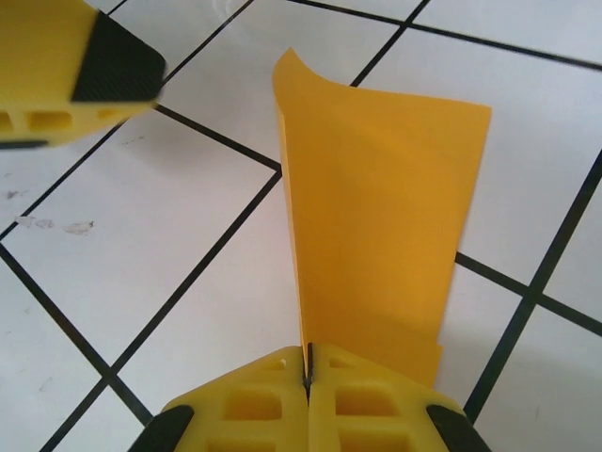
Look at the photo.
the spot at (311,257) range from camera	13 cm
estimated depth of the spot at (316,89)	17 cm
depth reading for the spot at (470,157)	14 cm
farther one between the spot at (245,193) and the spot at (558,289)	The spot at (245,193)
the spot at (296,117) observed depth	16 cm
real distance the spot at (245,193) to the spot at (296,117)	4 cm
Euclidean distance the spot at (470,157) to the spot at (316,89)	7 cm
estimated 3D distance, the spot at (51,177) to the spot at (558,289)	22 cm
